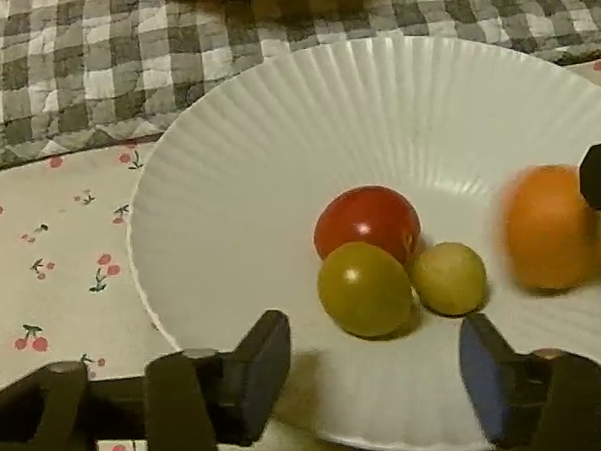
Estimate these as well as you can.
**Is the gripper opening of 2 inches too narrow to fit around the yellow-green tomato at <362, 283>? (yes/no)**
No.

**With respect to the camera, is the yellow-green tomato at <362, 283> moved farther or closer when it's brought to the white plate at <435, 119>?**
Farther.

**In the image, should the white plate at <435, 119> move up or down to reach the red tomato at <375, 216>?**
Down.

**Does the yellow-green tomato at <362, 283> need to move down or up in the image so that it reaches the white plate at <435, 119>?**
Up.

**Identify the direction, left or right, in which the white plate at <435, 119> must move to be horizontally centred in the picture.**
Left.

